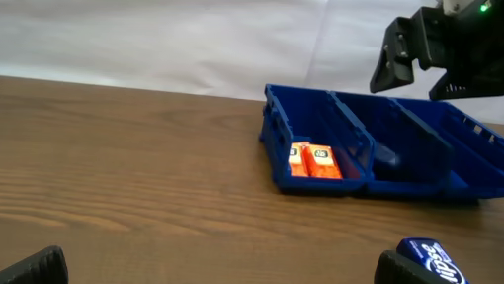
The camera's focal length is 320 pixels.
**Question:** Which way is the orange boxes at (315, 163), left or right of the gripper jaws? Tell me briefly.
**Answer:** Measured against the claw, the orange boxes lie right.

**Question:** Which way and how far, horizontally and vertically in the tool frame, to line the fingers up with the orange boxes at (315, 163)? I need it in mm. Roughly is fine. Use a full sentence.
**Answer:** The gripper should go 108 mm to the right and 118 mm down.

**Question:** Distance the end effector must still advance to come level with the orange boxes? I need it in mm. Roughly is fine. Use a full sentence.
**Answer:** The forward distance from the fingertips along the gripper's pointing direction to the orange boxes is 287 mm.

